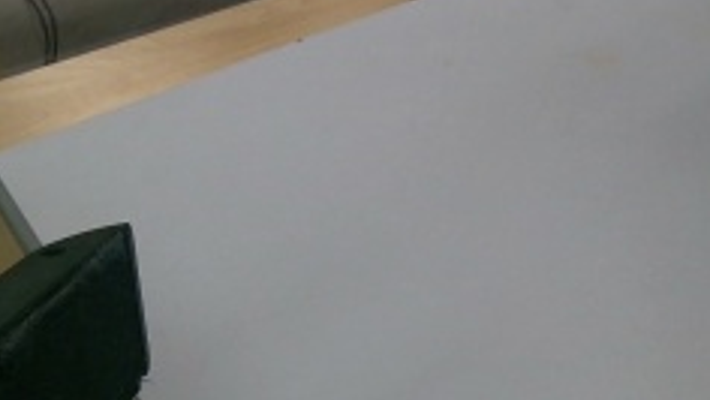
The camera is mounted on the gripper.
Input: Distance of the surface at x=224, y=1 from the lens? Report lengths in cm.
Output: Its depth is about 198.9 centimeters.
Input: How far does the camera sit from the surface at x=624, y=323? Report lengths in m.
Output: Depth: 0.285 meters.
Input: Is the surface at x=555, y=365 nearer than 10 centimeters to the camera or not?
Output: no
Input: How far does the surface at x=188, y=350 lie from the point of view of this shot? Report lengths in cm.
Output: 27.4 centimeters.
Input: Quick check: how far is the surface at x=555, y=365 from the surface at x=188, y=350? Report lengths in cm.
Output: The distance is about 15.5 centimeters.
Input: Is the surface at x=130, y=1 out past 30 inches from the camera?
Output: yes
